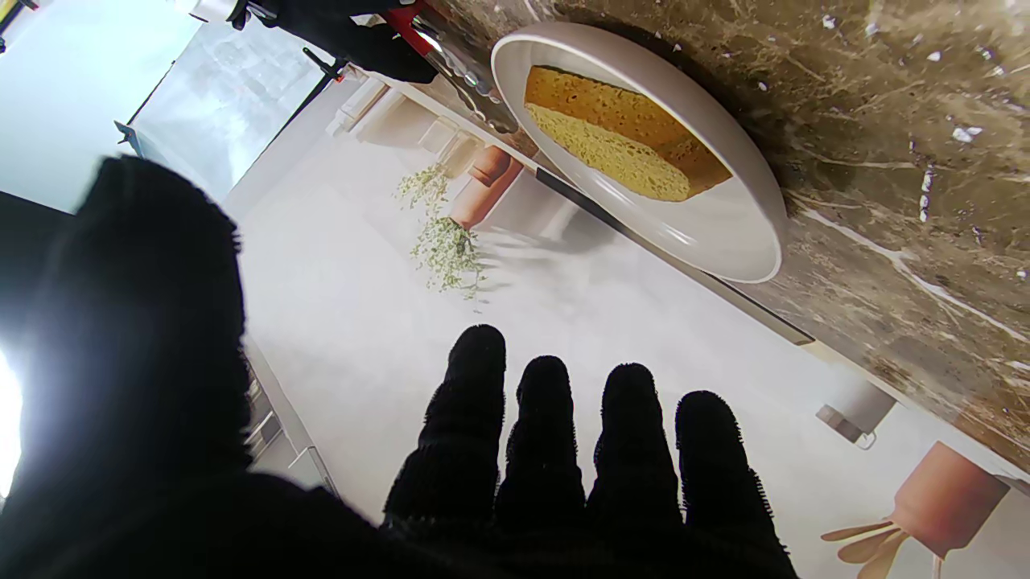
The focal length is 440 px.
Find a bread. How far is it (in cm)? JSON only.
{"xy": [609, 125], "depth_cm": 27.4}
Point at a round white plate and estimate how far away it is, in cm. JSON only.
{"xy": [720, 230], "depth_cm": 32.4}
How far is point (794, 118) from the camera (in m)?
0.208
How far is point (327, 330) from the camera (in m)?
0.874
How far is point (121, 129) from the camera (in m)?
2.235
